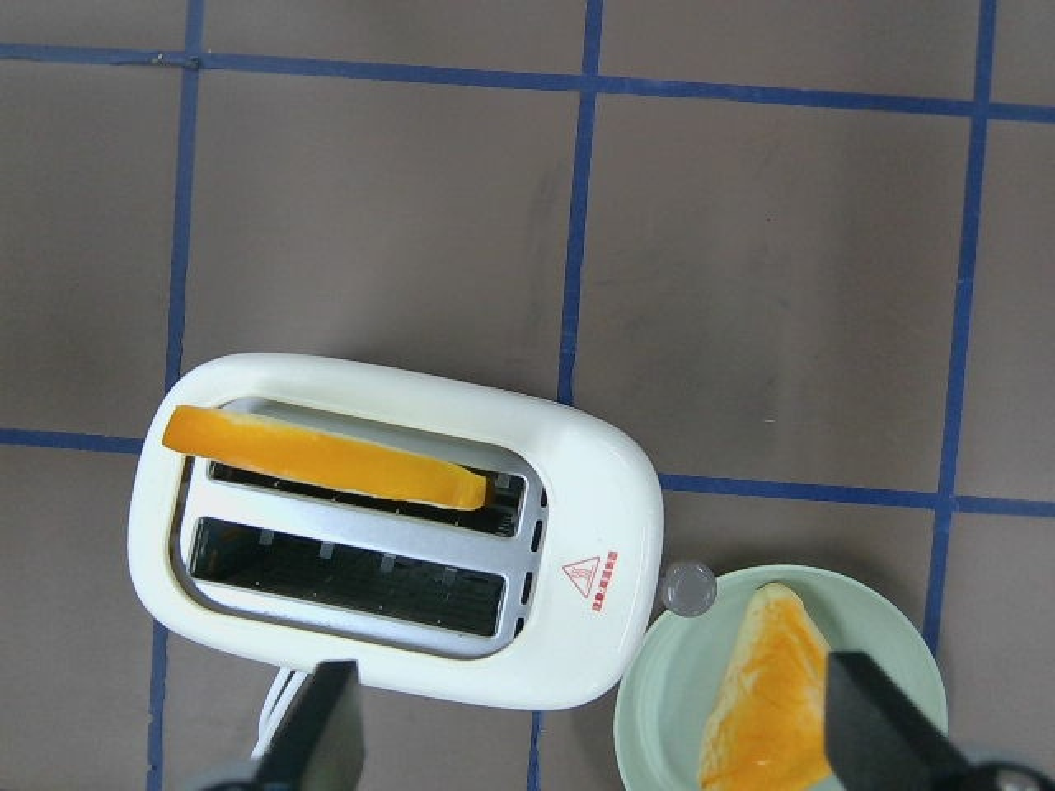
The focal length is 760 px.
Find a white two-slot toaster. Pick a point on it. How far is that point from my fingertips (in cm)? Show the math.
Where the fingertips would meet: at (588, 677), depth: about 16.0 cm
White two-slot toaster: at (511, 602), depth: about 31.3 cm
Ahead = object depth - fingertip depth = 31.3 - 16.0 = 15.3 cm
Right of the fingertips: about -2.1 cm
Down from the fingertips: about 2.7 cm
Total distance = sqrt(ahead^2 + right^2 + down^2) = sqrt(15.3^2 + (-2.1)^2 + 2.7^2) = 15.7 cm
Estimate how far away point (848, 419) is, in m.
0.468
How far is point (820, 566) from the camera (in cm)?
47.3
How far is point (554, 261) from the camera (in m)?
0.466
